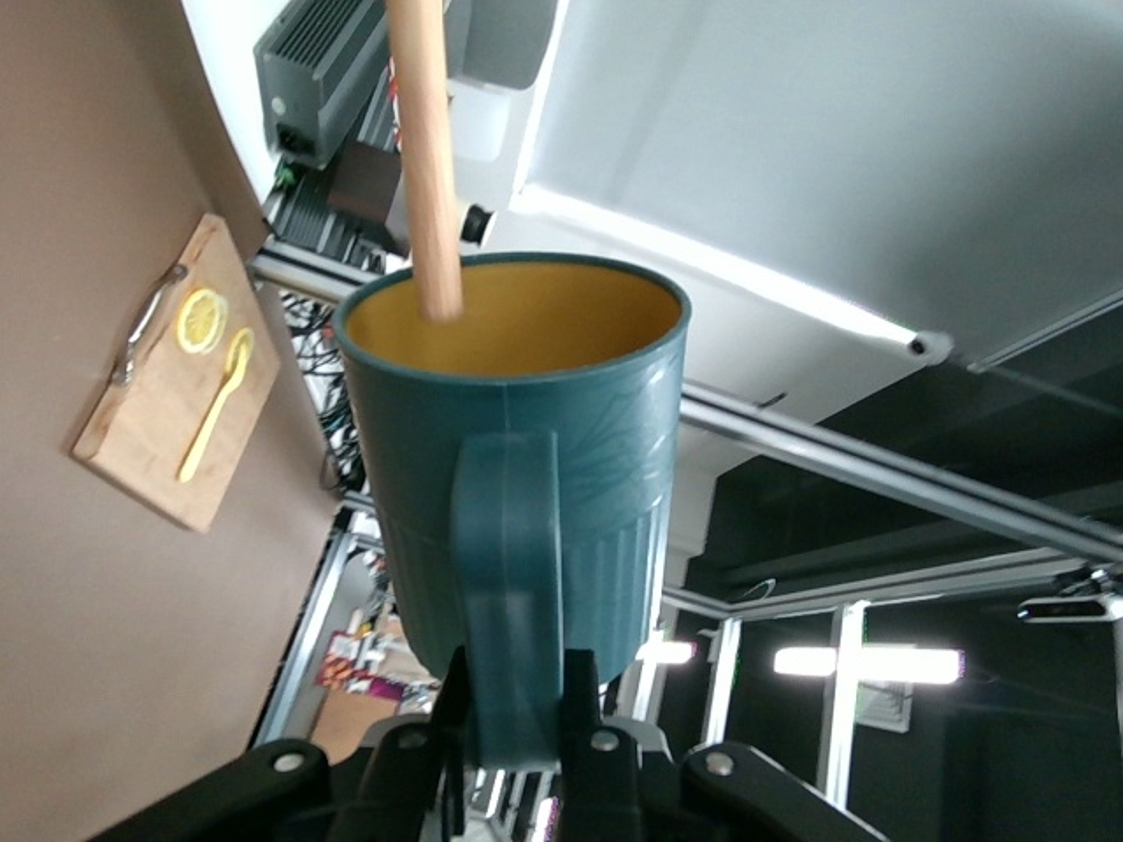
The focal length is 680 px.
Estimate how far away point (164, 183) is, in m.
0.52
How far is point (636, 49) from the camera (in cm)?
251.8
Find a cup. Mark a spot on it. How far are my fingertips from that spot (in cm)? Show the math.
Where the fingertips would meet: pixel (524, 685), depth ~ 16.4 cm
Cup: pixel (516, 421), depth ~ 12.6 cm
Forward = object depth - fingertip depth = 12.6 - 16.4 = -3.8 cm
Right of the fingertips ~ 0.1 cm
Down from the fingertips ~ -6.3 cm
Distance = sqrt(forward**2 + right**2 + down**2) = sqrt((-3.8)**2 + 0.1**2 + (-6.3)**2) = 7.4 cm
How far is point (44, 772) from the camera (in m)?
0.64
